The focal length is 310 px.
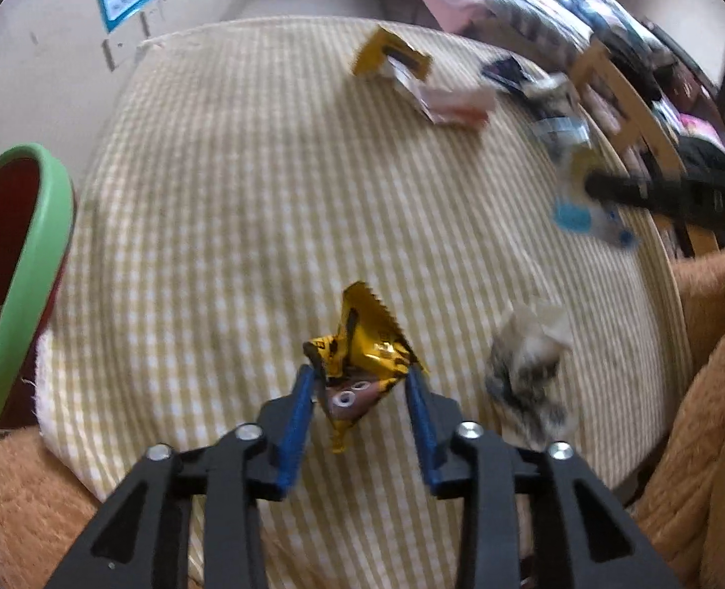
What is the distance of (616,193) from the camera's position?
12.0 centimetres

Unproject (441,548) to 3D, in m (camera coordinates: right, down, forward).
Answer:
(0.044, 0.143, 0.126)

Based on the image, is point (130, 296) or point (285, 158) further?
point (285, 158)

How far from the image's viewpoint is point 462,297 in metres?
0.17

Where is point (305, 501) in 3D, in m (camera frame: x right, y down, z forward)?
(-0.027, 0.099, 0.122)

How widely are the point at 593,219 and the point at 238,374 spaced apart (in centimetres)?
20.6

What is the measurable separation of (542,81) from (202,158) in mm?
317

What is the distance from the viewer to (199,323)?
0.454 feet

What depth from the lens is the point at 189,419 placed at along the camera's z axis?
0.393 feet

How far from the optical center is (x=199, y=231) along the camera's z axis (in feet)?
0.50

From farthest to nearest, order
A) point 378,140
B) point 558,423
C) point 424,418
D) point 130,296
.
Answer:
point 378,140 → point 558,423 → point 130,296 → point 424,418

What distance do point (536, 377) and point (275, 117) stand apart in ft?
0.76

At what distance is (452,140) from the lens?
0.702 ft

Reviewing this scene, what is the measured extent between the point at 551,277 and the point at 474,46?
1.116 ft

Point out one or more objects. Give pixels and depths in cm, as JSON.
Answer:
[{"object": "checked tablecloth", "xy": [244, 221], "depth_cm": 15.9}, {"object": "crinkled gold foil wrapper", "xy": [360, 351], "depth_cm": 11.1}]

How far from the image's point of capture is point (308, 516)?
0.12 m

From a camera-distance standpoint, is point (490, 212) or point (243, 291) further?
point (490, 212)

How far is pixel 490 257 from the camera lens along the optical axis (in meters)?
0.19
